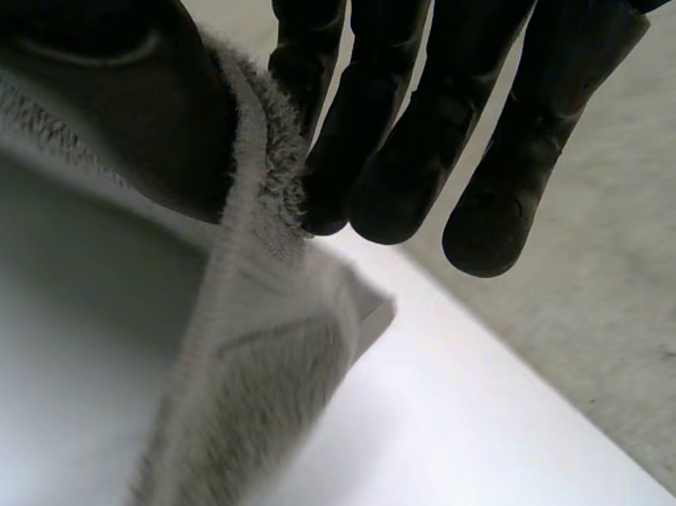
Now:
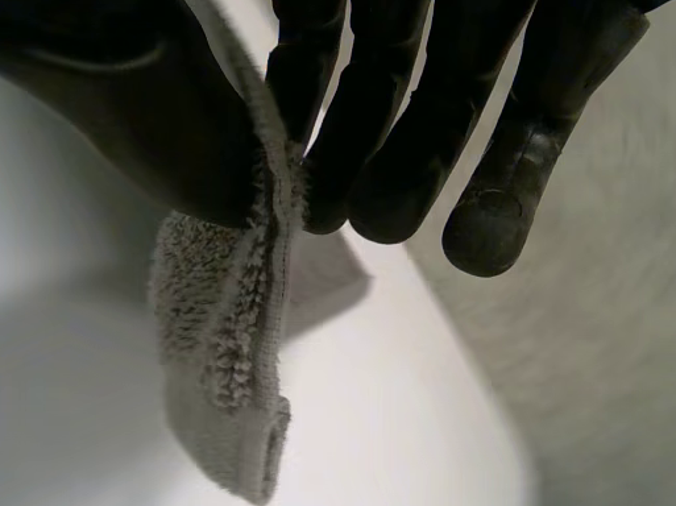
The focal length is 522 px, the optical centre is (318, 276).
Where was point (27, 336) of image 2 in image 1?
out of view
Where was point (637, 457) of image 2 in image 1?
out of view
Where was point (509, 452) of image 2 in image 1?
out of view
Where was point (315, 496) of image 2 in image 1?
out of view
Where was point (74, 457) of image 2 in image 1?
out of view
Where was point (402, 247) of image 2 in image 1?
[537, 377]
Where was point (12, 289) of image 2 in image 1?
out of view
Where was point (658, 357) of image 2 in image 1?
out of view
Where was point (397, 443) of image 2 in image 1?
out of view
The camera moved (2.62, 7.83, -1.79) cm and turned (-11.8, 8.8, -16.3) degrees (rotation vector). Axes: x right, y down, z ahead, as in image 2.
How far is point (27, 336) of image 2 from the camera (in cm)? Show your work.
Match in image 1: out of view, so can't triangulate
Depth by eye ≈ 19.7 cm
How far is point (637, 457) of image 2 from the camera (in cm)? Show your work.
Match in image 1: out of view, so can't triangulate
Depth by eye ≈ 58.9 cm
